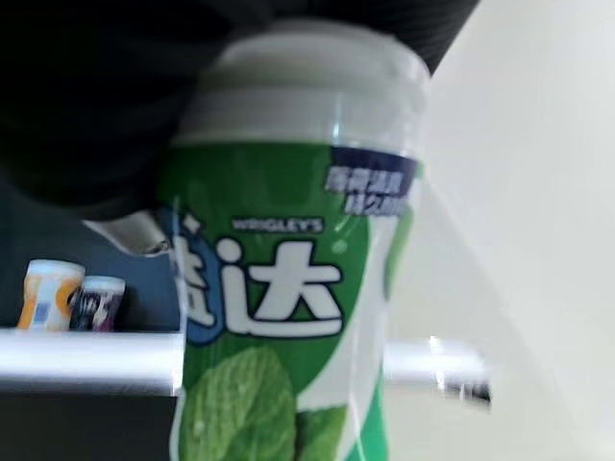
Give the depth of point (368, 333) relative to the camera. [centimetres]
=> roughly 6.2 centimetres
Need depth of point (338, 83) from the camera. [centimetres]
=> roughly 5.1 centimetres
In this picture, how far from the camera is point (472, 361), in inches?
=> roughly 7.8 inches
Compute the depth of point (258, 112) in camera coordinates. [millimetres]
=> roughly 50 millimetres
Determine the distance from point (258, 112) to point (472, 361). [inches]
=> roughly 8.5 inches
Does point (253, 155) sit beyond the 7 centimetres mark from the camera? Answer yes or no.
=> no
